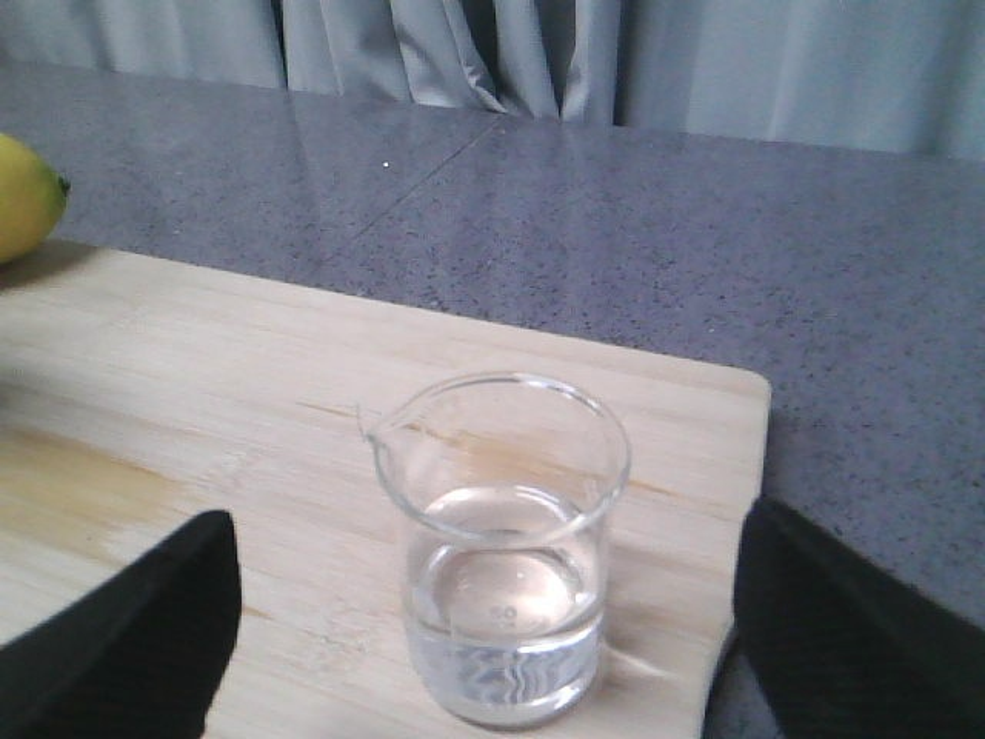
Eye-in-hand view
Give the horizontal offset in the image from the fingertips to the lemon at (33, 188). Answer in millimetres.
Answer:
left 192
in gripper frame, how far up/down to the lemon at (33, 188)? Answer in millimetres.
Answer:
up 23
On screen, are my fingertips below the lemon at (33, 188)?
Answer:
yes
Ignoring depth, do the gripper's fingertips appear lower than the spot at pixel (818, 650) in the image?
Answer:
no
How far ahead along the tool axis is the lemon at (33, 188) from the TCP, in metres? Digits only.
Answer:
0.227
